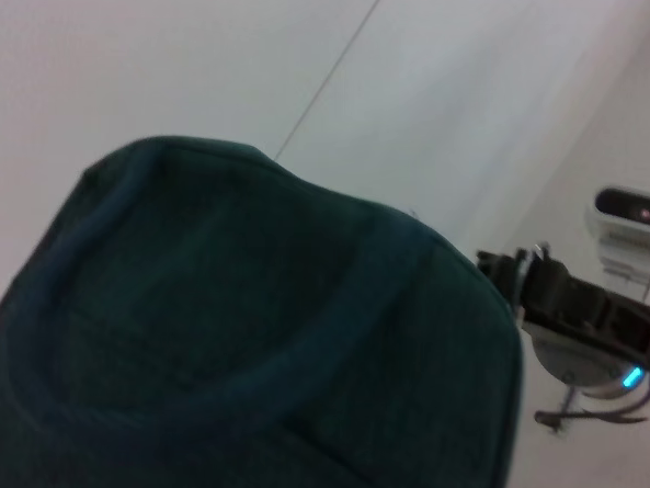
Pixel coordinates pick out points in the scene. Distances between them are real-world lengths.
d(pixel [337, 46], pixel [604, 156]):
107.9 centimeters
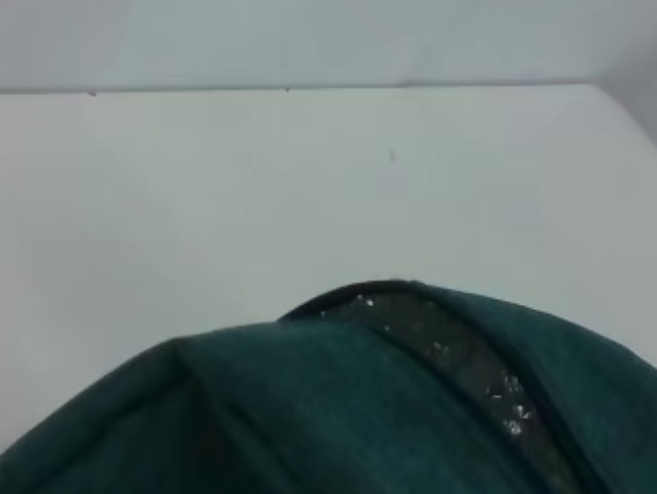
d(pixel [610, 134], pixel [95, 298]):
49.6 centimeters
